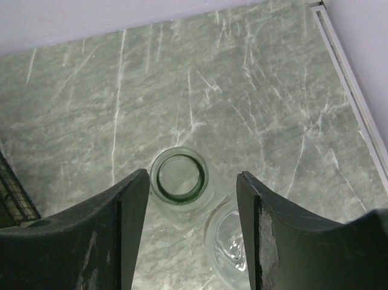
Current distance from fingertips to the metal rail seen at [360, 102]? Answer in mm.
393 mm in a straight line.
